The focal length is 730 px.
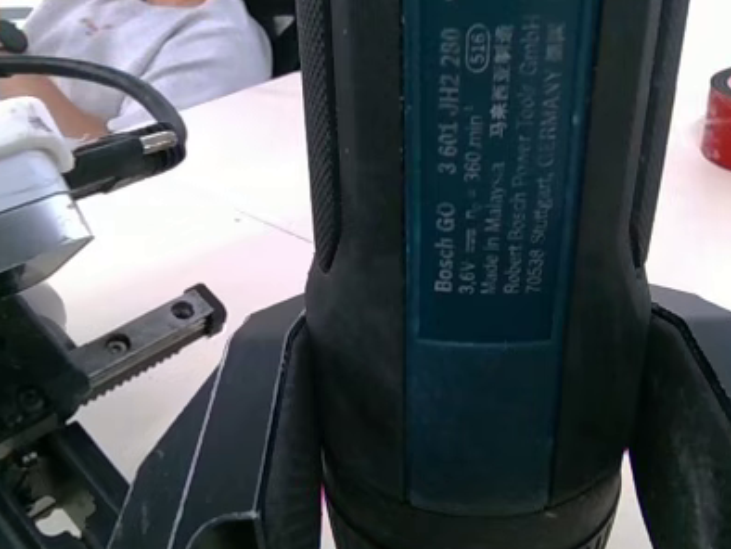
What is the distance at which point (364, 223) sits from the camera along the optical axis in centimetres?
6.8

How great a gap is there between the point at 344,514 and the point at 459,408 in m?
0.03

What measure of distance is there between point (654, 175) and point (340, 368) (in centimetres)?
3.7

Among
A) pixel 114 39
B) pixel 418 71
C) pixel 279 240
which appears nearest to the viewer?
pixel 418 71

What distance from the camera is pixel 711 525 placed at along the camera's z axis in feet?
0.21

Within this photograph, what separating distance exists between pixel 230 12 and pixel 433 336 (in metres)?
0.93

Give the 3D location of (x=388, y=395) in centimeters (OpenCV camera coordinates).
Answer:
(0.2, 1.2, 7.4)

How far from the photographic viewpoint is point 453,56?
61 millimetres

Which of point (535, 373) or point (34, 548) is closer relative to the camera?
point (535, 373)

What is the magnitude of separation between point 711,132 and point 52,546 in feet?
1.41

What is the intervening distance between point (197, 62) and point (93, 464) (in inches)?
32.03

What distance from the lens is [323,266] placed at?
0.245 ft

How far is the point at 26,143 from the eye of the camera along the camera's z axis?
0.13m

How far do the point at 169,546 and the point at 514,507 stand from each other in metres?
0.04

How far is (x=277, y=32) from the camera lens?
988mm

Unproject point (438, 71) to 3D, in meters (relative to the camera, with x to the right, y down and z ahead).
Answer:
(0.006, -0.017, 0.061)

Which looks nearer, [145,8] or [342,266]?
[342,266]

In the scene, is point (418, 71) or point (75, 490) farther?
point (75, 490)

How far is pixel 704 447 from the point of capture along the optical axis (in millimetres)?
65

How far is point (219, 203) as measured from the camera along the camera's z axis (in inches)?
18.34

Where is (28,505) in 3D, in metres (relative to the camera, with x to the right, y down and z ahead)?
(-0.068, 0.047, 0.147)

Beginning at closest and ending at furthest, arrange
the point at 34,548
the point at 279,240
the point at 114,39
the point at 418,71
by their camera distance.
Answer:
the point at 418,71, the point at 34,548, the point at 279,240, the point at 114,39

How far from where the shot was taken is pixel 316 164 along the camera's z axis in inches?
2.80
